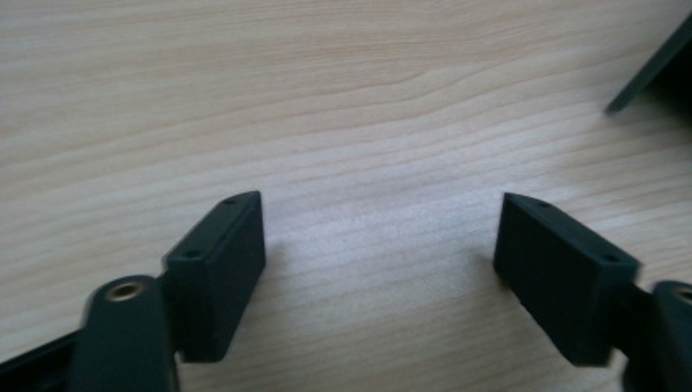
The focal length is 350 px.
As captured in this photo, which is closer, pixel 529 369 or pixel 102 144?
pixel 529 369

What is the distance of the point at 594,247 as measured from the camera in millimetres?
63

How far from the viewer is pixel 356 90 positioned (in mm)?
140

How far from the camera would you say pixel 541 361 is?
93 millimetres

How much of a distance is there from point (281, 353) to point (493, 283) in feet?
0.21

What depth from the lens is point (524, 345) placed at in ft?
0.31

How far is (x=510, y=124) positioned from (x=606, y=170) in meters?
0.04

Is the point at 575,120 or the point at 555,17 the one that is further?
the point at 555,17

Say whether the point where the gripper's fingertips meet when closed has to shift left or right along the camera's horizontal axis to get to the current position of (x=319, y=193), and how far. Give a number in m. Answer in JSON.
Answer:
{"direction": "left", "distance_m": 0.019}

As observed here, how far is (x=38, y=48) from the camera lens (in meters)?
0.15

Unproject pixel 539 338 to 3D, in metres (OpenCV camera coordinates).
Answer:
(0.053, 0.039, 0.096)

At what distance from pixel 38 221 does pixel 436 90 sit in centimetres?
14.7

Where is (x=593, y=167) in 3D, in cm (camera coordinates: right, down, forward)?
(8.6, -1.0, 12.2)

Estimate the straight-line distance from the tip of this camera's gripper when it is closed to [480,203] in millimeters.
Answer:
34

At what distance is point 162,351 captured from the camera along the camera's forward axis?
49 mm

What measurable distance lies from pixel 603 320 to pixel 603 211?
67 millimetres

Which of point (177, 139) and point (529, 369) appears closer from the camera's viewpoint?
point (529, 369)

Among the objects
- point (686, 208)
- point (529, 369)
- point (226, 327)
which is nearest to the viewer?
point (226, 327)

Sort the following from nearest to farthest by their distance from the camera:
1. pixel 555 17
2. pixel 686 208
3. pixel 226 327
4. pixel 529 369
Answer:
1. pixel 226 327
2. pixel 529 369
3. pixel 686 208
4. pixel 555 17

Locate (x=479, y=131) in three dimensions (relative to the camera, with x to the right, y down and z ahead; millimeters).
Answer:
(50, -23, 130)

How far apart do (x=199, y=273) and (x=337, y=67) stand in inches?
4.32

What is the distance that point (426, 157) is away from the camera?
4.90 inches

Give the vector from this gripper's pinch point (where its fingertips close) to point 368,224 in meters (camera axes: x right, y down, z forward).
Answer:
(-0.003, 0.003, 0.000)

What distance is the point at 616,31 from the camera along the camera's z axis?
15.5cm

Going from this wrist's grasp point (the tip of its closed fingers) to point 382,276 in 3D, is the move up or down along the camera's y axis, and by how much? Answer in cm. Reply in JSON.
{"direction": "down", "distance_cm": 1.7}

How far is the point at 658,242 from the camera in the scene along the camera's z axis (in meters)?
0.11

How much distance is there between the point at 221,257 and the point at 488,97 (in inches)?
4.64
